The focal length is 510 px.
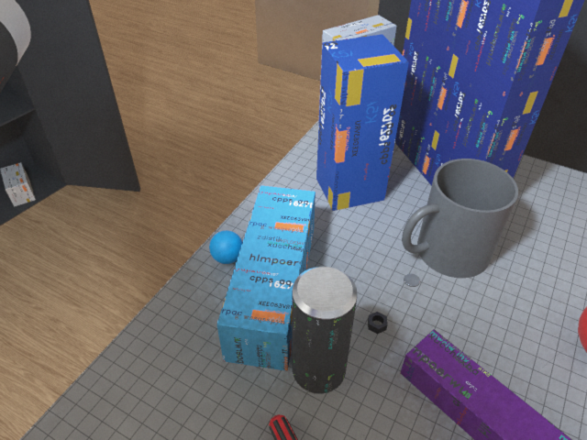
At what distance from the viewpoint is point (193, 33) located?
8.845 feet

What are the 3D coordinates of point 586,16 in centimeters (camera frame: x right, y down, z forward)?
(43.4, -30.1, 76.2)

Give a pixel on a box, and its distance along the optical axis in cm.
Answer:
(267, 280), 50.7 cm

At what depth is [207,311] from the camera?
562 mm

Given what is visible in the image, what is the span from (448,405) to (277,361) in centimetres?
16.3

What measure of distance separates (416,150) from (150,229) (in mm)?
1165

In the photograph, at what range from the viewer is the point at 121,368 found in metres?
0.51

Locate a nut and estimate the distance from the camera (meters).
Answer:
[374,326], 0.537 meters

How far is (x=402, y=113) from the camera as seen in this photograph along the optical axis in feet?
2.41

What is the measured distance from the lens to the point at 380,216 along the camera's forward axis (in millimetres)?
667

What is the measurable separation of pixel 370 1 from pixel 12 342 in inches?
67.18

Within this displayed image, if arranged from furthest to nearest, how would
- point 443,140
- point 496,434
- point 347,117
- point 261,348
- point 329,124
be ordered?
point 443,140, point 329,124, point 347,117, point 261,348, point 496,434

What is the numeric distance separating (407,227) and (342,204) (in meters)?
0.13

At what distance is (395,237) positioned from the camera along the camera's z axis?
640 mm

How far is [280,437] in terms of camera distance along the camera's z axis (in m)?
0.45

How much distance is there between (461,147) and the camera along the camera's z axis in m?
0.62

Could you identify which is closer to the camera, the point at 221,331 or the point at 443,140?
the point at 221,331

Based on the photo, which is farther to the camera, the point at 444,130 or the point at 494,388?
the point at 444,130

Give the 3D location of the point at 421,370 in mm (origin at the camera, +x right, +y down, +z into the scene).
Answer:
(119, 140, 477)
